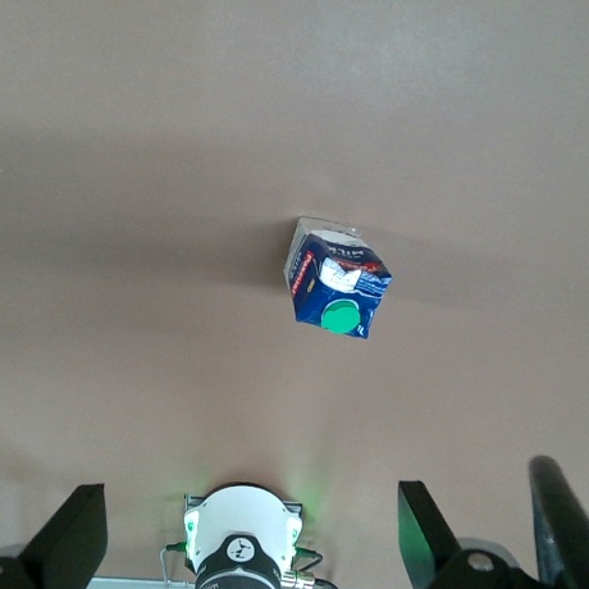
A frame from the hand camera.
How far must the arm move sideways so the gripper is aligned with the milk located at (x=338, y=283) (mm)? right 59
